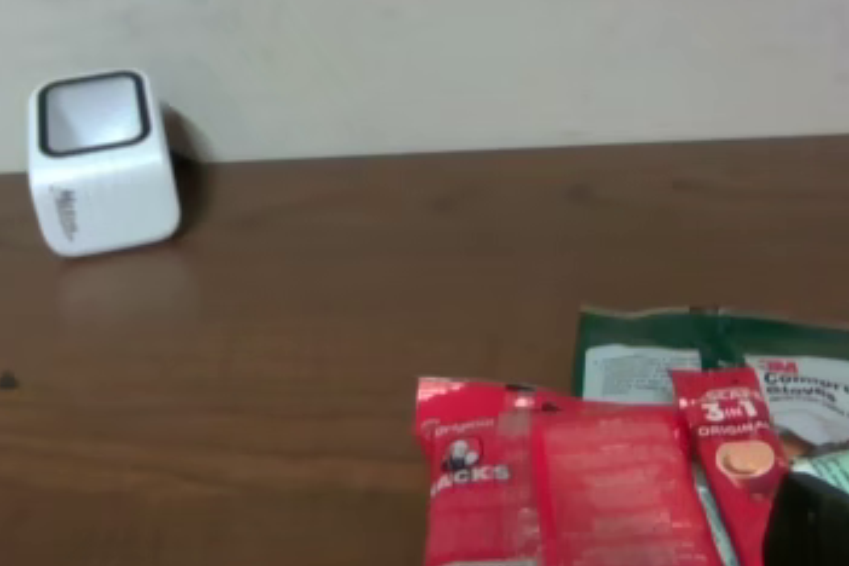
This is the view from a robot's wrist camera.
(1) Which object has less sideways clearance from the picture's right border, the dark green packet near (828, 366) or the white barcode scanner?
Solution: the dark green packet
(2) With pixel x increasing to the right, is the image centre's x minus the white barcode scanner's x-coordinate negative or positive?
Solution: positive
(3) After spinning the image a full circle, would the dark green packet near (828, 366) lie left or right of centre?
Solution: right
